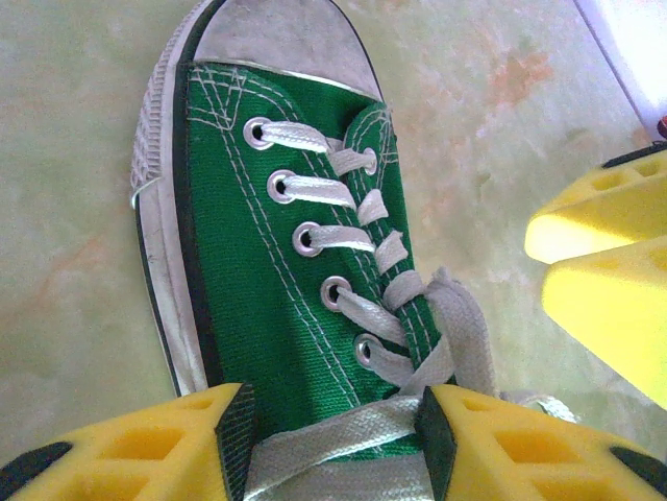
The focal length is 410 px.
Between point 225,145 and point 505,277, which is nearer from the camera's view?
point 225,145

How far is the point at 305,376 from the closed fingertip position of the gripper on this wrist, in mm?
10

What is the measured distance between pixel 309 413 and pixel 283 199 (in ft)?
0.181

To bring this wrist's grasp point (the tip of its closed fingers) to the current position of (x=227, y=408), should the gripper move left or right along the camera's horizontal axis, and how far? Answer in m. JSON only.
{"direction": "left", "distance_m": 0.021}

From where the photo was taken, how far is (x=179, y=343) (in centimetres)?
9.8

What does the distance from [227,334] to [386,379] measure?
4.0cm

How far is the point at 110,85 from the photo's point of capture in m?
0.133

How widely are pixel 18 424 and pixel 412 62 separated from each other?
247 mm

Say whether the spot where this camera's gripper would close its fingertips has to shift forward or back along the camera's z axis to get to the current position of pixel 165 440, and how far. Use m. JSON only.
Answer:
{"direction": "back", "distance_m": 0.025}

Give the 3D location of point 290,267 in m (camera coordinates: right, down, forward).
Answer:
(-0.011, 0.005, 0.108)

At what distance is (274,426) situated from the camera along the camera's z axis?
0.095 metres

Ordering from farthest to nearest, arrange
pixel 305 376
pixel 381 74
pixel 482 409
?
pixel 381 74, pixel 305 376, pixel 482 409

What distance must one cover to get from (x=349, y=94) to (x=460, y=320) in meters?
0.082

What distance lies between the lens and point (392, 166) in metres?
0.136

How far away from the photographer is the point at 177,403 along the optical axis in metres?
0.078

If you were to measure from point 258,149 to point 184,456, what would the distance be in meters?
0.078

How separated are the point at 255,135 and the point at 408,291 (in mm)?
60

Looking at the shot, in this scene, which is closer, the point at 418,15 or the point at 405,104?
the point at 405,104

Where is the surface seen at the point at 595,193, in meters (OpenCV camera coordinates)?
(0.084, -0.018, 0.129)

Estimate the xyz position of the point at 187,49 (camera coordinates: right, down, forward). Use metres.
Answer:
(-0.040, -0.055, 0.111)

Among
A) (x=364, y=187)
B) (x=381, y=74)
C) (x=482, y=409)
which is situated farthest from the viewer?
(x=381, y=74)

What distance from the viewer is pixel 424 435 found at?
8.9 centimetres

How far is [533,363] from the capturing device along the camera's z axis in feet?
0.716

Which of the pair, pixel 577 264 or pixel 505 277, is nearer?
pixel 577 264

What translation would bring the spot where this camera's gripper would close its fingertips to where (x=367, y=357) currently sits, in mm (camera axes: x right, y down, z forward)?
(7, -3, 7)

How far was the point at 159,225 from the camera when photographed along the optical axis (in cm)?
10.3

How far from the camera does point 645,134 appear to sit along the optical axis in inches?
20.35
